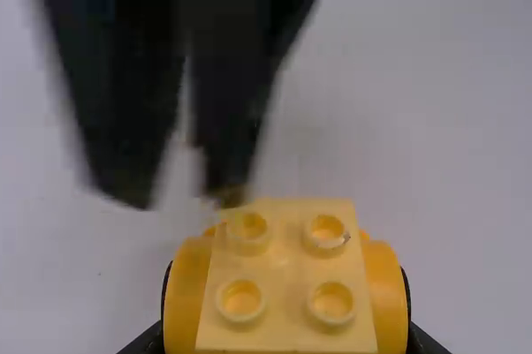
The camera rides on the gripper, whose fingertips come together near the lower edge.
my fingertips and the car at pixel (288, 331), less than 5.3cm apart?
Yes
